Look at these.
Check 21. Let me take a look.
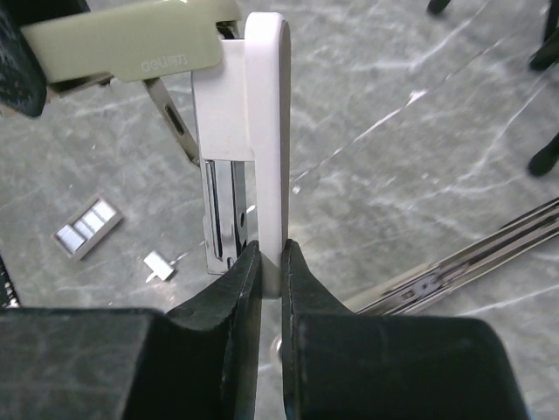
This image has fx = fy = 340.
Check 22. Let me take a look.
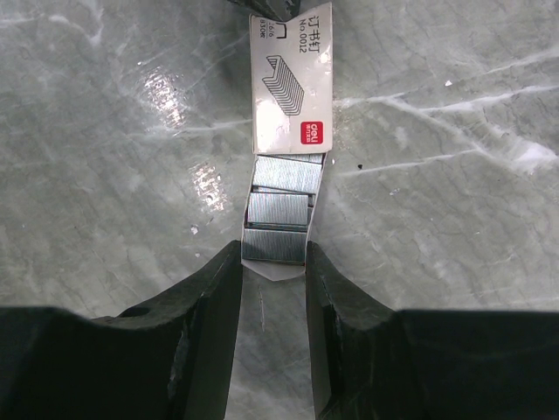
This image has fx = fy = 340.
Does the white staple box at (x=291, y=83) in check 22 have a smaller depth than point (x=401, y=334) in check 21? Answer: no
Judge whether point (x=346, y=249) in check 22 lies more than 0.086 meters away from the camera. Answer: yes
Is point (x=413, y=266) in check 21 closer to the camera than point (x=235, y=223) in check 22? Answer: no
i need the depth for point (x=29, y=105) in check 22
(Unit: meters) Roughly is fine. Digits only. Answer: 0.15
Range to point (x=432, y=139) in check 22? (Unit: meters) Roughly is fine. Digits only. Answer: 0.15
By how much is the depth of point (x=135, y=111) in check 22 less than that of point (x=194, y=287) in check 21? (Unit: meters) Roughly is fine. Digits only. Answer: 0.14
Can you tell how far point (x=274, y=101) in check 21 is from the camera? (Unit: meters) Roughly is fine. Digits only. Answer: 0.10
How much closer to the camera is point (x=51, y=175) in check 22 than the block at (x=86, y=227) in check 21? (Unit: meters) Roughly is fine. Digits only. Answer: 0.15
